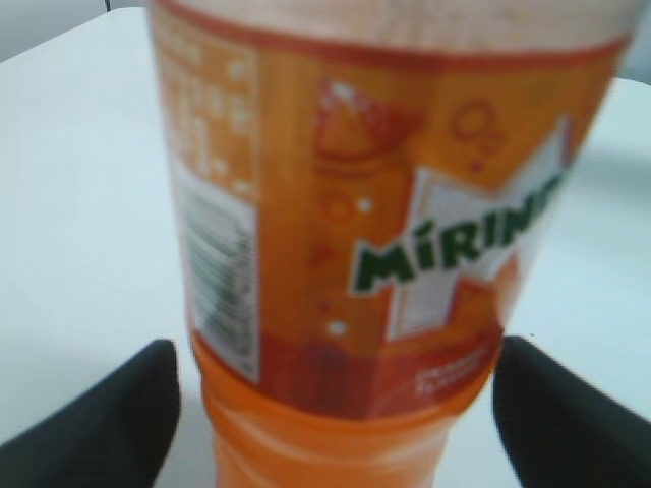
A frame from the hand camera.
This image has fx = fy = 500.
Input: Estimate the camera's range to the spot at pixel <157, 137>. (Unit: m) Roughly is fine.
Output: about 0.34 m
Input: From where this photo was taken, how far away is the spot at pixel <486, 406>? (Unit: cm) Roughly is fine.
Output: about 19 cm
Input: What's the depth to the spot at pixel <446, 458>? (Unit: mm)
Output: about 178 mm
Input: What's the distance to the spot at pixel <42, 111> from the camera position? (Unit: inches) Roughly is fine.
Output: about 14 in
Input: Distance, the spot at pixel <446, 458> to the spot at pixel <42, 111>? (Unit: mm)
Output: about 337 mm
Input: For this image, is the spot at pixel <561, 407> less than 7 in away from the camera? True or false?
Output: true
